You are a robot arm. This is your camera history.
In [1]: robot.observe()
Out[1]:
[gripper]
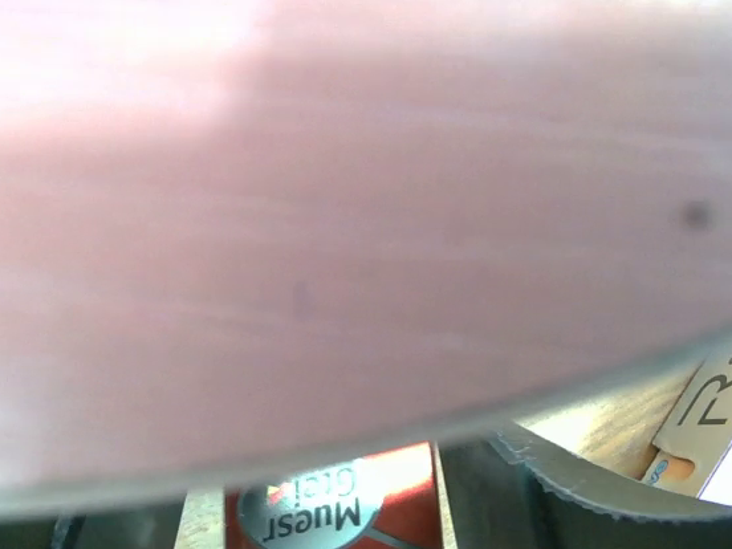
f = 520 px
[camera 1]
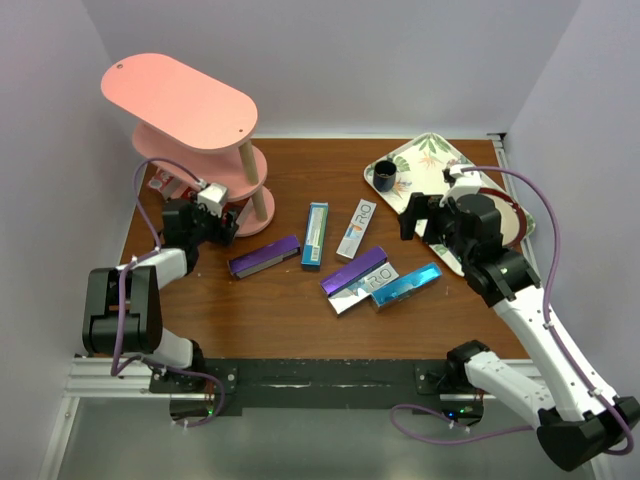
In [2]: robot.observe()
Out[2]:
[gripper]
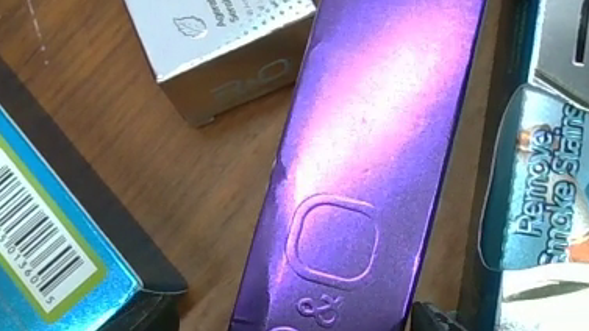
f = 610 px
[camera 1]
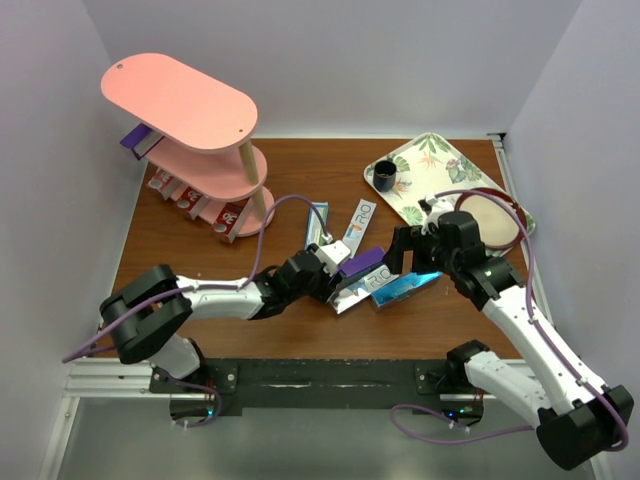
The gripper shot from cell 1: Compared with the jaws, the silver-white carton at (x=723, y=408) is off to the right.
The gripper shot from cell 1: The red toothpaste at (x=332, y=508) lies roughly 32mm from the fingertips.
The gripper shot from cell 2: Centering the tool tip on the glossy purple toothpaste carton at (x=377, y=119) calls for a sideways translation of 21mm to the right.
